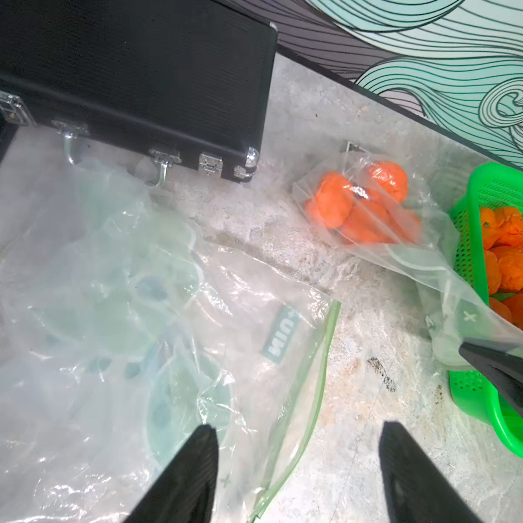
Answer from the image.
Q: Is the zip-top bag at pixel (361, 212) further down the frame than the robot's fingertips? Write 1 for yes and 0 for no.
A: 0
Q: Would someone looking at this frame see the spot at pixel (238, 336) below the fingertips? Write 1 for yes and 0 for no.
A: 0
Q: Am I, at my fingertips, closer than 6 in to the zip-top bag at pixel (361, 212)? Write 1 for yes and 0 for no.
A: 0
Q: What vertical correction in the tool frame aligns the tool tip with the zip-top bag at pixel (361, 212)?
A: down 1.1 in
